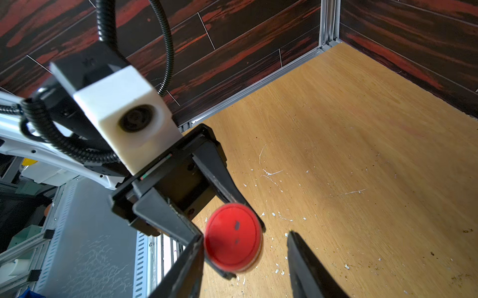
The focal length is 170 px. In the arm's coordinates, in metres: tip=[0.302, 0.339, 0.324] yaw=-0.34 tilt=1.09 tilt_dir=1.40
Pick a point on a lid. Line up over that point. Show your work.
Lid: at (232, 237)
Spot straight below the gripper: (243, 242)
Gap right in the picture: about -0.005 m
Gap up in the picture: about 0.001 m
Picture right, in the arm's axes = (cos(yaw), sin(yaw)) = (cos(-0.34), sin(-0.34)) = (0.943, -0.333)
Picture up, in the arm's axes = (-sin(yaw), cos(yaw)) = (0.333, 0.943)
Move = gap right * picture right + gap up * picture up = -0.005 * (0.943, -0.333) + 0.001 * (0.333, 0.943) = (-0.004, 0.003) m
Target = tip + move = (0.302, 0.339) + (-0.004, 0.003) = (0.298, 0.342) m
Length of the move = sqrt((-0.004)^2 + 0.003^2) = 0.005 m
Already lined up (within 0.02 m)? 0.005 < 0.02, so yes
